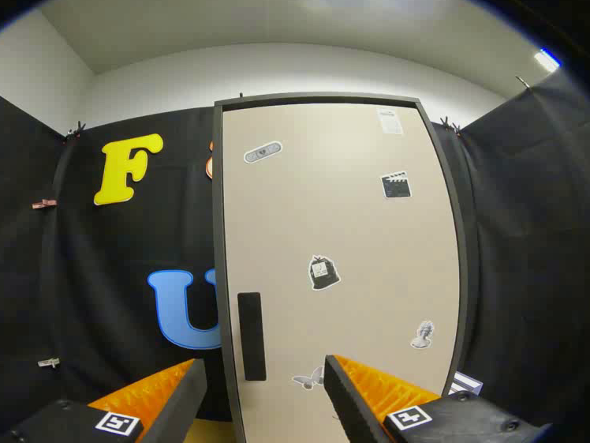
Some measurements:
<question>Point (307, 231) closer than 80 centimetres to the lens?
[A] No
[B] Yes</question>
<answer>B</answer>
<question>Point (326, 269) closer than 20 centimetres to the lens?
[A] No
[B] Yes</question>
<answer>A</answer>
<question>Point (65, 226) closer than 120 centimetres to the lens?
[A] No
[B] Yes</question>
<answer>B</answer>
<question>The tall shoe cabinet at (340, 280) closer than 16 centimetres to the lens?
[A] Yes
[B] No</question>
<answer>B</answer>
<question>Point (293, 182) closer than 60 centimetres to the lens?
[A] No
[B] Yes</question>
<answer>B</answer>
